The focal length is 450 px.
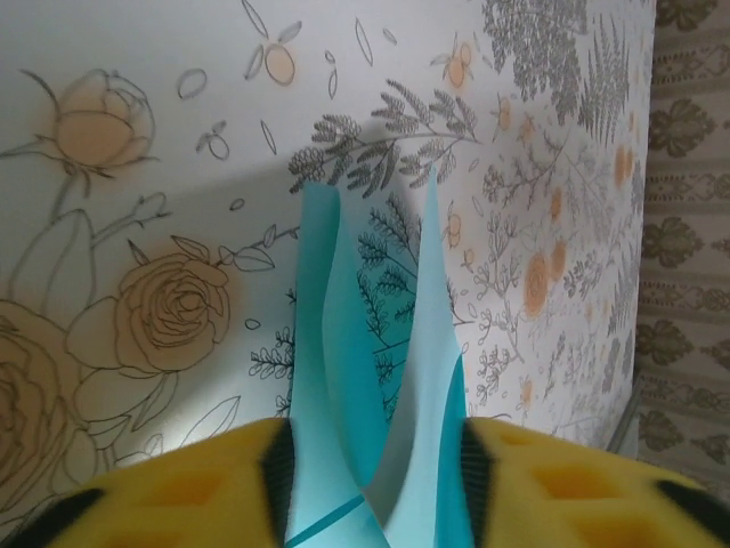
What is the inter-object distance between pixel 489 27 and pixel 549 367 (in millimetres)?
215

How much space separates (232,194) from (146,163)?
20 millimetres

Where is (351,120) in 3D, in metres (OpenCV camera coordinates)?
(-0.005, -0.046, 0.133)

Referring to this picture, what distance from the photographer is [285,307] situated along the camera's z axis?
4.74 inches

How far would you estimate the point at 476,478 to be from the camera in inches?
3.20

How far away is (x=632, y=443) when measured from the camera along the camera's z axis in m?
0.621

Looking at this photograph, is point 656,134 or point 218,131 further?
point 656,134

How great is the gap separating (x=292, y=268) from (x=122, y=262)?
0.044m

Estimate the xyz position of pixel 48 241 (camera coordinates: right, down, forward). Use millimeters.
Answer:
(-57, -6, 78)

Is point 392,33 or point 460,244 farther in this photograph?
point 460,244

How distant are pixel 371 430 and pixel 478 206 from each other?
0.358ft

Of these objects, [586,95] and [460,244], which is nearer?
[460,244]

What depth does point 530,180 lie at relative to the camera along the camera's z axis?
0.805 ft

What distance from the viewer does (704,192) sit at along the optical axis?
1.747 ft

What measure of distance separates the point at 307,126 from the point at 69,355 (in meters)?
0.078

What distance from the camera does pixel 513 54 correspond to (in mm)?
213

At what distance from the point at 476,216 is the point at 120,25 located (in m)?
0.152

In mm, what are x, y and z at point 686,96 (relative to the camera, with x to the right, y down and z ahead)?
(376, -211, 521)

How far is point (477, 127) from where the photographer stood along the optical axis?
0.192 meters

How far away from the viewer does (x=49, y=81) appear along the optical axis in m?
0.075

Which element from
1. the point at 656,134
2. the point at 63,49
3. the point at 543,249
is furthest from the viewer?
the point at 656,134

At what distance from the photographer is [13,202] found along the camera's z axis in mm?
73

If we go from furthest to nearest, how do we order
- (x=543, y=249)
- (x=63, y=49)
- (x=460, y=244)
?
(x=543, y=249) > (x=460, y=244) > (x=63, y=49)
